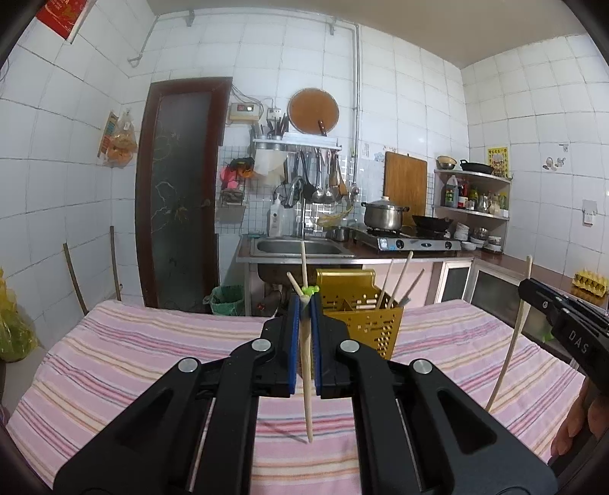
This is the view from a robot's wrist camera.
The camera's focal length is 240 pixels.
Prompt: Can you tell whether the pot seen at <383, 216> is broader than 0.5 m?
Response: No

Prompt: Measure the yellow perforated utensil basket seen at <361, 316> to the pot seen at <383, 216>, straight line. (Unit: metres) Reply in plain English.
Response: Straight line: 1.11 m.

Prompt: Depth-wise, the yellow perforated utensil basket seen at <361, 316> or the pot seen at <383, 216>: which comes first? Reply in plain English.
Response: Going with the yellow perforated utensil basket.

Prompt: Estimate how far from the lens the brown door seen at <178, 190> is. (Unit: metres) Reply in plain English.
Response: I'd say 1.45 m.

